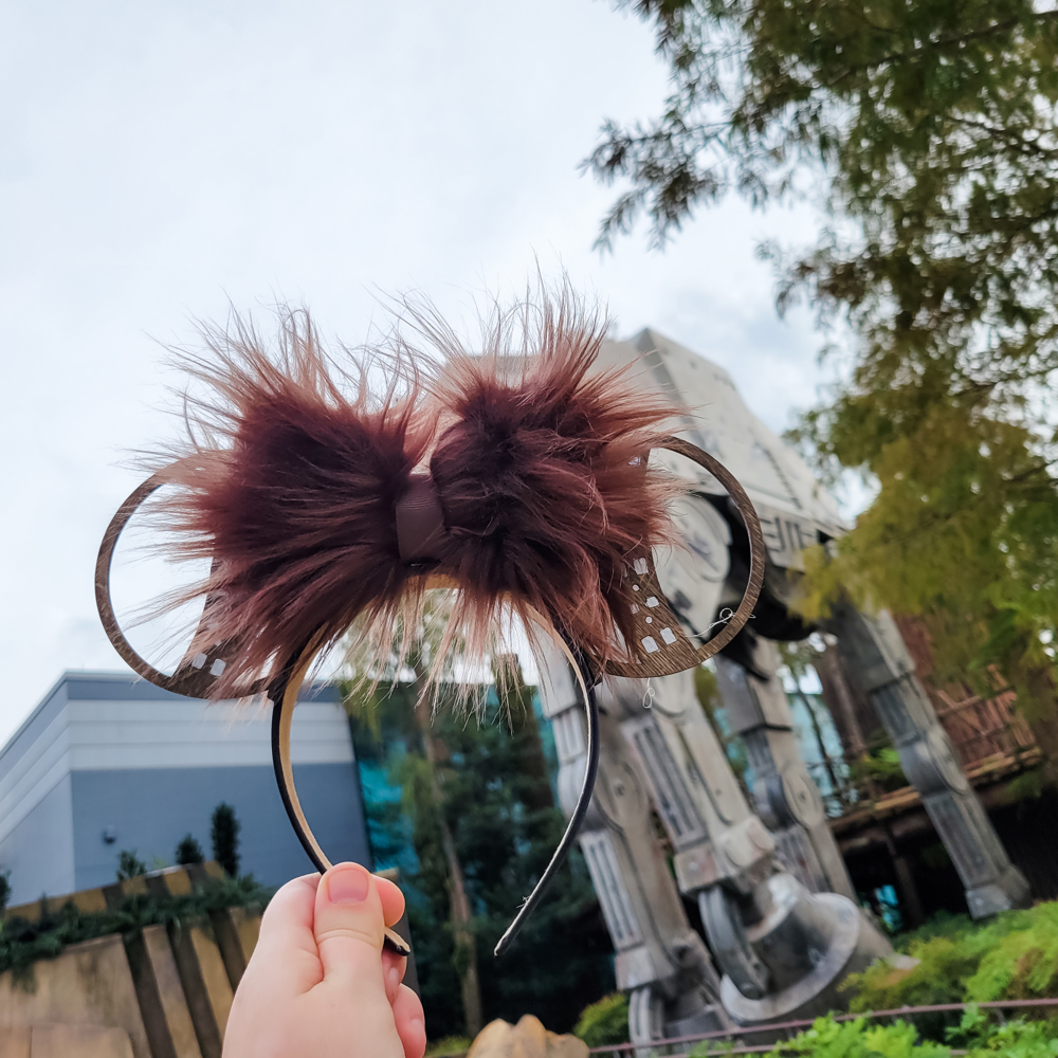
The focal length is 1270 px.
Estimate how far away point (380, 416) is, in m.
0.501
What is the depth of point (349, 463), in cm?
49.5
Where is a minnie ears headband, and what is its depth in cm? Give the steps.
Pixel: (418, 522)
Edge pixels: (106, 532), (756, 522)
Size in the image = sqrt((756 - 106)**2 + (532 - 522)**2) = 650 px
Actual size ~ 25.5 cm
Distance from the camera = focal length * actual size / size in the image = 1270 * 25.5 / 650 = 49.8 cm
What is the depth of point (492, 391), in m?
0.498
